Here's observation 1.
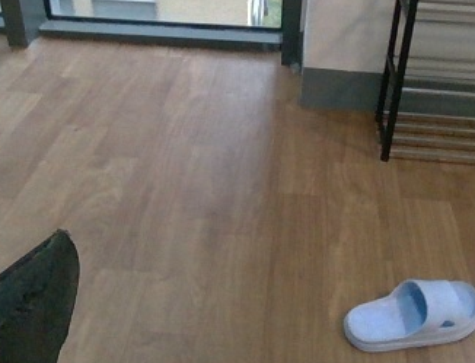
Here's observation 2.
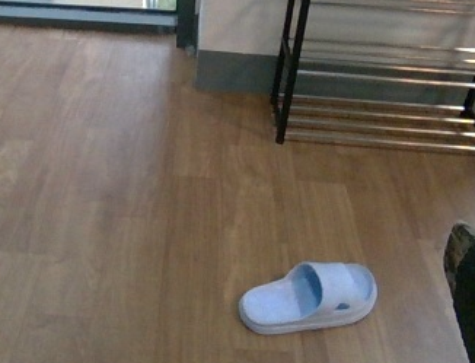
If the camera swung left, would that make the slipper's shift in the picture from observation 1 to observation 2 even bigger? no
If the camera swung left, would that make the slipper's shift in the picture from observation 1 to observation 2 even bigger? no
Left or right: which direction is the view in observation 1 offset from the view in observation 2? left
